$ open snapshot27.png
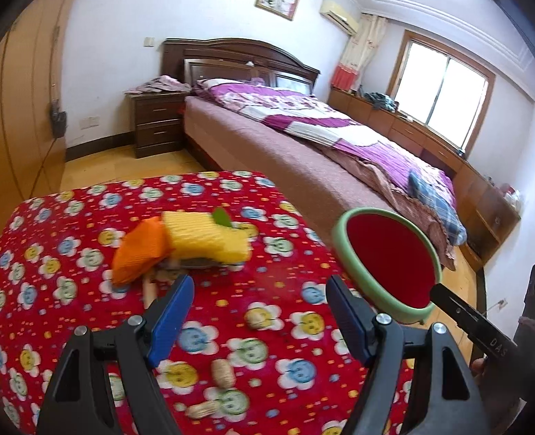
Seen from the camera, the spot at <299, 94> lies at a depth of 211cm.
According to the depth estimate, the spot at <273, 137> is 100cm from the camera.
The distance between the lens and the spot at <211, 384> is 14cm.
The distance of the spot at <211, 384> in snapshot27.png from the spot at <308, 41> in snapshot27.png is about 314cm.
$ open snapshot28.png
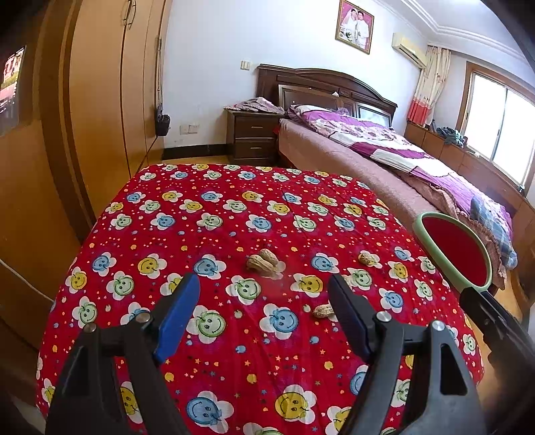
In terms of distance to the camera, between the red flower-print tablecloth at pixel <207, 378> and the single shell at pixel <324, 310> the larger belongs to the single shell.
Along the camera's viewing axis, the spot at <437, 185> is 71cm out.
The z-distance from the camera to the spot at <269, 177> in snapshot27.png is 96cm.
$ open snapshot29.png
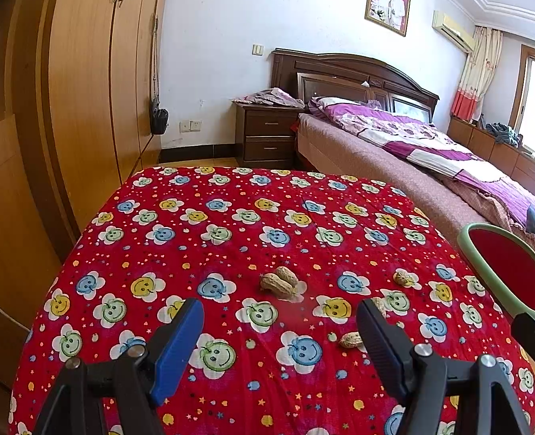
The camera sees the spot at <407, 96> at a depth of 218cm.
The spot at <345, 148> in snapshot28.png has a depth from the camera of 120cm.
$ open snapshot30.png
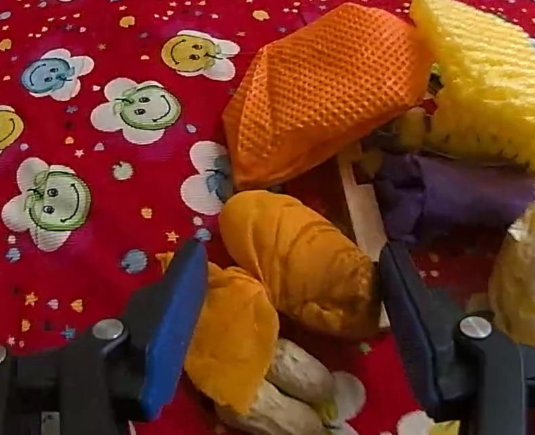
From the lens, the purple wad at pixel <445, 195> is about 13cm away.
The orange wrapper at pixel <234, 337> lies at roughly 11cm from the camera.
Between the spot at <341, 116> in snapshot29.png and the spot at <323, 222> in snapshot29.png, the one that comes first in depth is the spot at <323, 222> in snapshot29.png.
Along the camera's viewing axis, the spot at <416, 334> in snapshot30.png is 8cm out.
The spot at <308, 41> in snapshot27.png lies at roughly 202cm from the camera.
